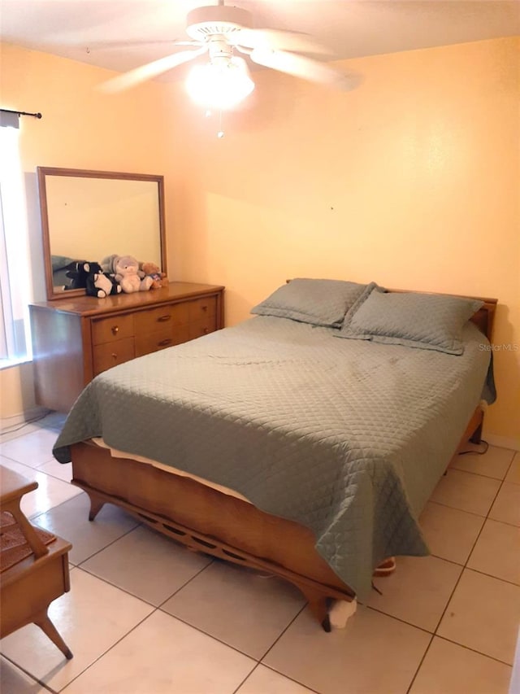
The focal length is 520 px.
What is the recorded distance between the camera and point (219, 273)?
4008 millimetres

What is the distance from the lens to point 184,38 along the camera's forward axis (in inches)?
111

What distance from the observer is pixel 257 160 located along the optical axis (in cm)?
365

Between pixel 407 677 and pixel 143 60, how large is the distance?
11.6 ft

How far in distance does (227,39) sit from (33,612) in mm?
2221

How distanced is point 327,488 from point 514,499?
1.41 metres

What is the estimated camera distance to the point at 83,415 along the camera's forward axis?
7.36 feet

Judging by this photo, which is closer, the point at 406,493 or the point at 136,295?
the point at 406,493

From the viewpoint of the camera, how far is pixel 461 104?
2912mm

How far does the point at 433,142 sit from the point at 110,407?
2340 mm

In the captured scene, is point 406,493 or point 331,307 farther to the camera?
point 331,307

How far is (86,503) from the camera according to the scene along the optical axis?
2496 mm

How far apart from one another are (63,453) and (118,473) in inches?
12.3

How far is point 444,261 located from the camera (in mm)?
3117

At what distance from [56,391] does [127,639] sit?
183cm

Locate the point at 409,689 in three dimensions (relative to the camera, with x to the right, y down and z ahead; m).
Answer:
(0.45, 1.03, 1.56)

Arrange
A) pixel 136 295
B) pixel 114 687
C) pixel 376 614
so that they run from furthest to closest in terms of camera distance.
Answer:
1. pixel 136 295
2. pixel 376 614
3. pixel 114 687

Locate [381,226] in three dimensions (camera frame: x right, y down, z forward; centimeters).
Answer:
(77, -76, 328)

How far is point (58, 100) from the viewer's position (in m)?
3.26

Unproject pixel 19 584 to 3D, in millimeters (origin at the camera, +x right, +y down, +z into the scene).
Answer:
(-682, 671, 1471)

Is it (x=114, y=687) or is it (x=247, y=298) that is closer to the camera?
(x=114, y=687)

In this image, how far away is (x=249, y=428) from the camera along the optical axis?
1813 millimetres

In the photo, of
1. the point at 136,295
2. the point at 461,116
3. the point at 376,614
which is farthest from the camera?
the point at 136,295
